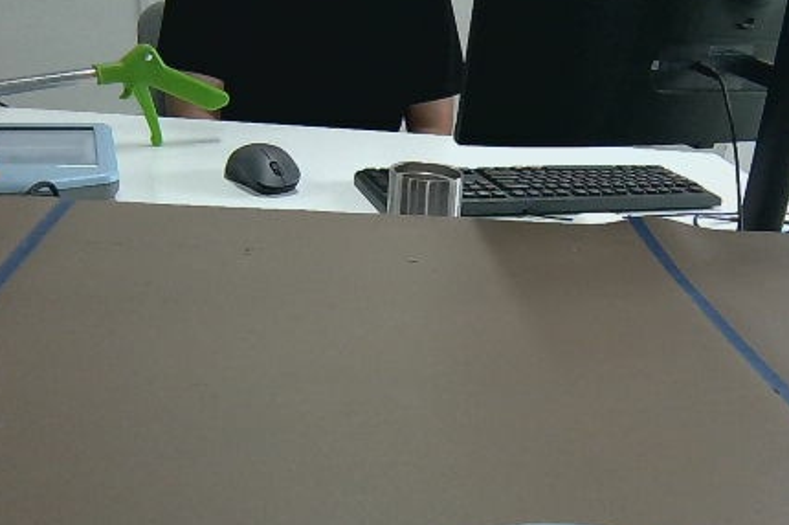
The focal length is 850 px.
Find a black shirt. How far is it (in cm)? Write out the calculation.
Position in the image: (342, 46)
Edge pixels: (166, 6), (455, 26)
Apparent size = √((455 − 166)² + (26 − 6)²) = 290 px
True size ≈ 46.8 cm
Distance = focal length × true size / apparent size = 850 × 46.8 / 290 = 137.2 cm
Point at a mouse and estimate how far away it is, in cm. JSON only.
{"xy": [263, 169], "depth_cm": 95.4}
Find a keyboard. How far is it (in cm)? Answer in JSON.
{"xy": [512, 191], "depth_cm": 98.7}
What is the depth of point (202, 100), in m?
1.08
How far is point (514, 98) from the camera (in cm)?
67.2
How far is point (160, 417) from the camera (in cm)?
34.9
